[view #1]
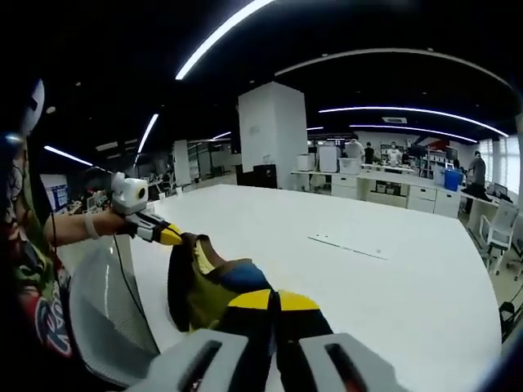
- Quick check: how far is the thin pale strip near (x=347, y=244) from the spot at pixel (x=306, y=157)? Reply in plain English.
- Measured point to point, the thin pale strip near (x=347, y=244) and the spot at pixel (x=306, y=157) are 2.31 m apart.
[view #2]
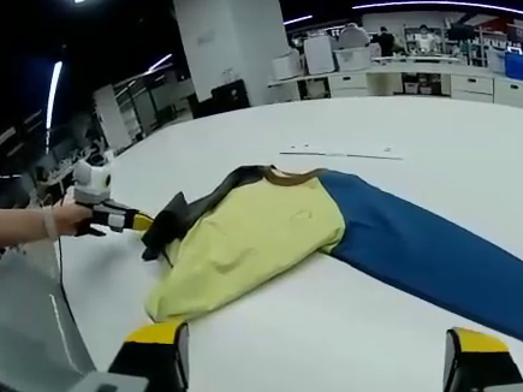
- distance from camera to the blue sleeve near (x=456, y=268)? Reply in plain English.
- The distance between the lens and the blue sleeve near (x=456, y=268) is 0.19 m.
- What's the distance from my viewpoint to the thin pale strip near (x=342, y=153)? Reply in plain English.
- Along the camera's viewing axis, the thin pale strip near (x=342, y=153) is 0.52 m out.
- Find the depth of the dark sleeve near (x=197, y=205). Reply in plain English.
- Looking through the camera, the dark sleeve near (x=197, y=205) is about 0.46 m away.
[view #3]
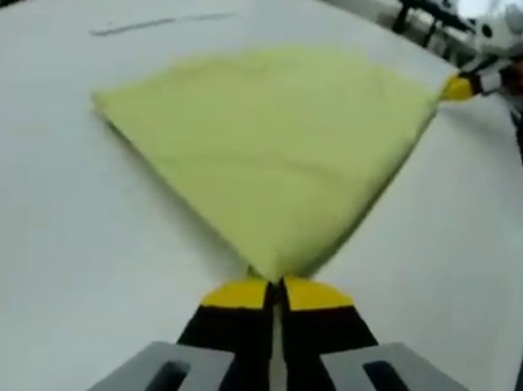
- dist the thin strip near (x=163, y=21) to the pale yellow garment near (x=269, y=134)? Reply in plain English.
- The segment joining the thin strip near (x=163, y=21) and the pale yellow garment near (x=269, y=134) has a length of 0.31 m.
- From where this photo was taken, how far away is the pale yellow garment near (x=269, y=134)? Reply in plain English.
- Along the camera's viewing axis, the pale yellow garment near (x=269, y=134) is 0.20 m out.
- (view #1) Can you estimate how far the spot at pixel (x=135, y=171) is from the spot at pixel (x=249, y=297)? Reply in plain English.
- A string stretched from the spot at pixel (x=249, y=297) to the spot at pixel (x=135, y=171) would measure 6.52 m.
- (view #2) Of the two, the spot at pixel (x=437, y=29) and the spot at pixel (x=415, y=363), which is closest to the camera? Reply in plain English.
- For the spot at pixel (x=437, y=29) versus the spot at pixel (x=415, y=363), closer to the camera is the spot at pixel (x=415, y=363).
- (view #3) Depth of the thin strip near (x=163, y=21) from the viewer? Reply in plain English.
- Along the camera's viewing axis, the thin strip near (x=163, y=21) is 0.35 m out.
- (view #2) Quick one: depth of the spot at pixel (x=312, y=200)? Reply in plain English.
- The range from the camera to the spot at pixel (x=312, y=200) is 0.38 m.
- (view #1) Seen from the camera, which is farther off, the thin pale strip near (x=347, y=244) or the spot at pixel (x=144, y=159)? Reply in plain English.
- Looking at the thin pale strip near (x=347, y=244) and the spot at pixel (x=144, y=159), the one further back is the spot at pixel (x=144, y=159).
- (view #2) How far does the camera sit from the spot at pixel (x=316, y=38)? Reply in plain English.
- The camera's distance to the spot at pixel (x=316, y=38) comes out to 2.12 m.
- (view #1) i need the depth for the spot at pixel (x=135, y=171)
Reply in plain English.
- The camera's distance to the spot at pixel (x=135, y=171) comes out to 4.48 m.
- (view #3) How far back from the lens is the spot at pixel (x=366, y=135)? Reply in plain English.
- The distance from the camera to the spot at pixel (x=366, y=135) is 0.22 m.
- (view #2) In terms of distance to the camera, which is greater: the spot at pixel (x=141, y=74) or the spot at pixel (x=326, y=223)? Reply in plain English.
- Measured from the camera, the farther of the spot at pixel (x=141, y=74) and the spot at pixel (x=326, y=223) is the spot at pixel (x=141, y=74).
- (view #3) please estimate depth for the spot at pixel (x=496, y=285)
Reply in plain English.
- The camera's distance to the spot at pixel (x=496, y=285) comes out to 0.15 m.
